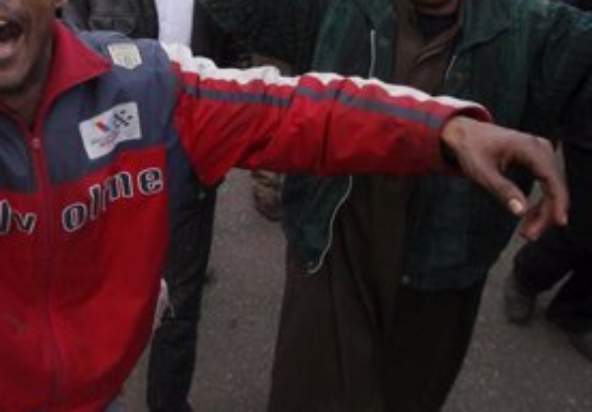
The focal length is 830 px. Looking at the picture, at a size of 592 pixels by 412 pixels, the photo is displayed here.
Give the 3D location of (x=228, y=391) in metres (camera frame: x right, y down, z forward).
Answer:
(-0.28, 0.75, 3.46)

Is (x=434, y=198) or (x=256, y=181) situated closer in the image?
(x=434, y=198)

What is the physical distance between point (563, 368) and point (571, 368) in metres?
0.03

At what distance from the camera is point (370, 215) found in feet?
8.00

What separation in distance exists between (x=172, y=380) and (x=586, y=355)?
71.9 inches

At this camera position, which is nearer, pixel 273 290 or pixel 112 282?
pixel 112 282

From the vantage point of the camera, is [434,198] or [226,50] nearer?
[434,198]

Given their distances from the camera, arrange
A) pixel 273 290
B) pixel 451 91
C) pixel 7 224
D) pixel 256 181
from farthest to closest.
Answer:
1. pixel 256 181
2. pixel 273 290
3. pixel 451 91
4. pixel 7 224

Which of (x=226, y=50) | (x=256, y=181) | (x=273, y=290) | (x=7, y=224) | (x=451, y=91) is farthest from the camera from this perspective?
(x=256, y=181)

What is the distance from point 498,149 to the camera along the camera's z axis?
1.68m

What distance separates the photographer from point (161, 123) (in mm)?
1830

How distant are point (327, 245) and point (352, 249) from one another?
87 mm

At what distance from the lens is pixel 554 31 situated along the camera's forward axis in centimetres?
236

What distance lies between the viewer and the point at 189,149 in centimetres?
191

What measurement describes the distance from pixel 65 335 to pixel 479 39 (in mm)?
1333

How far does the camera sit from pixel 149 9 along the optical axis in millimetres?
3126

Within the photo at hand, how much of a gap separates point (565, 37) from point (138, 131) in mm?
1221

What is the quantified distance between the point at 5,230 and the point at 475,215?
1368 mm

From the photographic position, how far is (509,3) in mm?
2381

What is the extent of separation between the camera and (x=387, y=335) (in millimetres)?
2751

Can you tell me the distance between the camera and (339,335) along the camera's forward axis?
2.54 m

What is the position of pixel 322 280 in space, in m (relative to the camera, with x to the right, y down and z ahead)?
(0.07, 0.22, 2.54)

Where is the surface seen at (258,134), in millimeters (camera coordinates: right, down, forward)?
(-88, -165, 1894)
